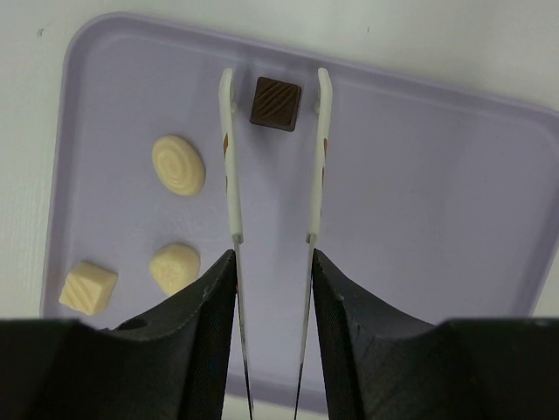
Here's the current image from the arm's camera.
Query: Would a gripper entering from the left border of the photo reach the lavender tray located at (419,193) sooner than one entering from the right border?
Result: no
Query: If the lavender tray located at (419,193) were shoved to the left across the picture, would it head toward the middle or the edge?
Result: the middle
